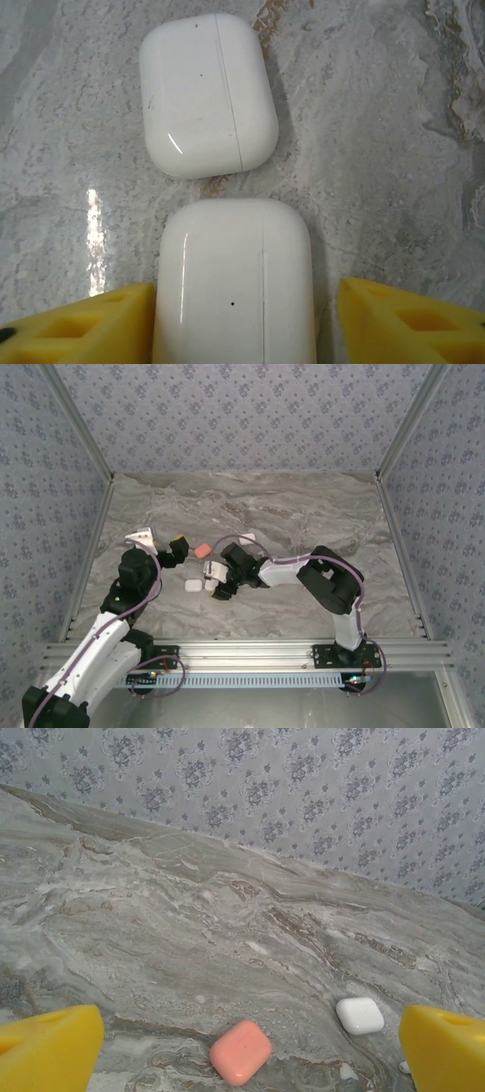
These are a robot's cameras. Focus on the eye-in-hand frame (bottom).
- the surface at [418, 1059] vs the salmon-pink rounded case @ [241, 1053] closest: The surface at [418, 1059].
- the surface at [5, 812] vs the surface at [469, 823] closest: The surface at [5, 812].
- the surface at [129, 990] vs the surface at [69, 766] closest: The surface at [129, 990].
